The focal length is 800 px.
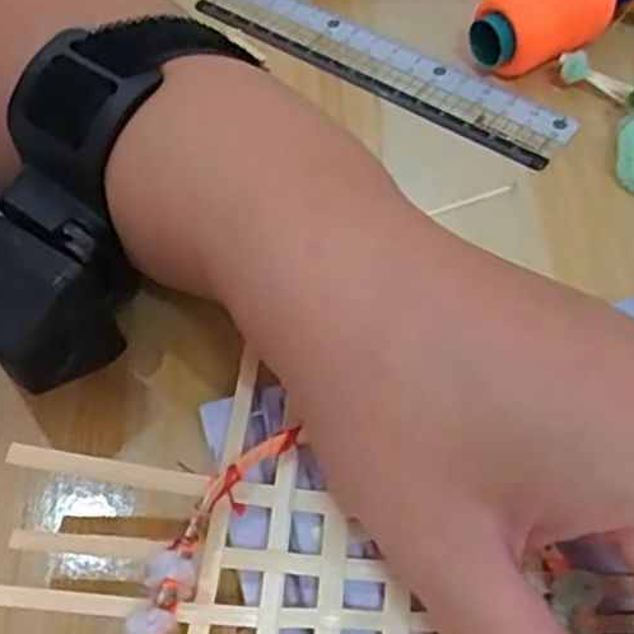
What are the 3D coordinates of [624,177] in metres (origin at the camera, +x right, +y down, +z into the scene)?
(0.101, -0.046, 0.274)

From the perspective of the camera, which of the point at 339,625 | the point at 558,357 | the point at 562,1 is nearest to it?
the point at 558,357

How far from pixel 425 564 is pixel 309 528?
0.050 metres

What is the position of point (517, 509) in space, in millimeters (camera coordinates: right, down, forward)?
(36, 35, 148)

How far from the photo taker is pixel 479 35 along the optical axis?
0.293 m

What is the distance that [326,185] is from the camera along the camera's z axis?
179mm

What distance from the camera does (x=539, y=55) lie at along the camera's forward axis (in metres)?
0.302

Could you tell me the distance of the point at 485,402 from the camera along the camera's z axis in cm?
14.8

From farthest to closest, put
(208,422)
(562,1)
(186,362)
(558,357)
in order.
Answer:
(562,1) > (186,362) > (208,422) > (558,357)

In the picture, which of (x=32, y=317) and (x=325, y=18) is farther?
(x=325, y=18)

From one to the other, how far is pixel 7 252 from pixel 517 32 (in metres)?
0.196

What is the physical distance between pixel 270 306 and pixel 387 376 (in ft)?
0.100

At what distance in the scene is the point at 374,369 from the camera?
0.156 metres

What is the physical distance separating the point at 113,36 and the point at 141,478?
11.5 centimetres

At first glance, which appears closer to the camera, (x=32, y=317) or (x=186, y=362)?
(x=32, y=317)

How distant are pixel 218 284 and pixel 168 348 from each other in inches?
2.57

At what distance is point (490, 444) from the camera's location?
146 millimetres

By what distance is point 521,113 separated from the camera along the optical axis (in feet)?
0.966

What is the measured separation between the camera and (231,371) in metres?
0.236

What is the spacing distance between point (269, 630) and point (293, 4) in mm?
251

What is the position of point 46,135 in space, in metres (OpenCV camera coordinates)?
(-0.070, -0.047, 0.204)

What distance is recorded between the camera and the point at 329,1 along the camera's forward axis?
0.334 m

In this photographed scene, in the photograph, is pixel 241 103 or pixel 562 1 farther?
pixel 562 1
